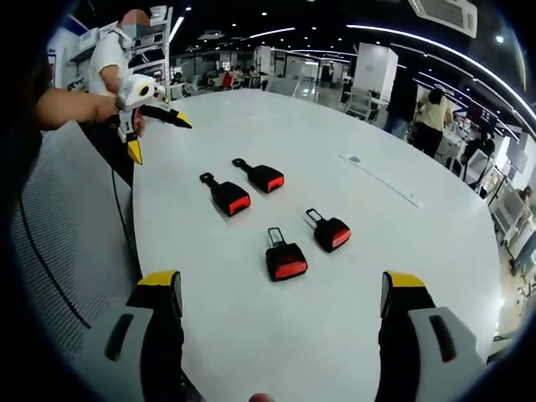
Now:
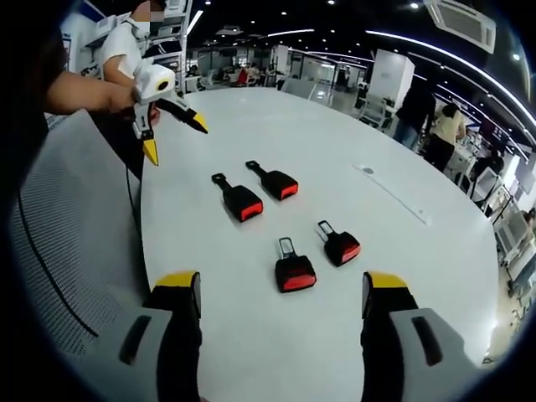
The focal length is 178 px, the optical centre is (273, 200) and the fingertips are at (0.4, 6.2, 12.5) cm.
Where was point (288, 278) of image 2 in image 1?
[279, 266]
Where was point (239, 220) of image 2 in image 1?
[228, 215]
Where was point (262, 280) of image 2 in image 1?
[253, 270]
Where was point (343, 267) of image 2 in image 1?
[334, 253]
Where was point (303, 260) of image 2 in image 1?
[293, 248]
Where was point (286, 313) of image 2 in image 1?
[279, 302]
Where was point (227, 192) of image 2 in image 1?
[215, 189]
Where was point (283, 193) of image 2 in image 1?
[270, 186]
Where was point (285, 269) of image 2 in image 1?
[275, 257]
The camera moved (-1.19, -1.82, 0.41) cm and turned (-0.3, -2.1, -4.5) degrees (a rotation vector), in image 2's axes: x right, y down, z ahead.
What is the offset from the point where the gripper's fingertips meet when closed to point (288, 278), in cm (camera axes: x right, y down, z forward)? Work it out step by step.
In image 1: (279, 266)
Lens distortion: too large to triangulate
Depth by eye ≈ 22.1 cm
Right of the camera ≈ 2.0 cm
Down from the camera ≈ 10.5 cm
From the fingertips = (right, down, depth) - fingertips = (2.0, 10.5, 22.1) - (0.4, 6.2, 12.5) = (1.6, 4.3, 9.6) cm
Between the fingers? no
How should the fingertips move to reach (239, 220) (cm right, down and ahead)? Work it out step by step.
In image 1: (228, 215)
Lens distortion: small
With the camera's turn undone = (228, 215) rotated by (0.3, 2.1, 4.5) degrees = (234, 211)
Shift in y = 211 - 220 = -9 px, too small to triangulate
Depth by eye ≈ 31.0 cm
Right of the camera = (x - centre x) * depth / focal length = (239 - 273) * 31.0 / 178 = -5.9 cm
Down from the camera = (y - centre y) * depth / focal length = (220 - 200) * 31.0 / 178 = 3.5 cm
From the fingertips = (right, down, depth) - fingertips = (-5.9, 3.5, 31.0) - (0.4, 6.2, 12.5) = (-6.3, -2.7, 18.5) cm
Between the fingers? no
